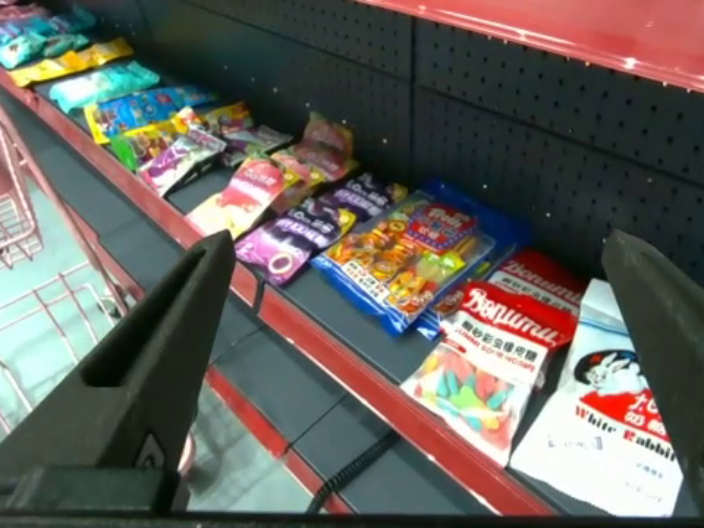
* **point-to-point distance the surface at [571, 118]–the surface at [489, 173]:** 0.145 meters
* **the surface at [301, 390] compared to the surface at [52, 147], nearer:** the surface at [301, 390]
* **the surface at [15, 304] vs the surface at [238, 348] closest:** the surface at [238, 348]
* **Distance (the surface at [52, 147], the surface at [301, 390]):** 1.301 meters
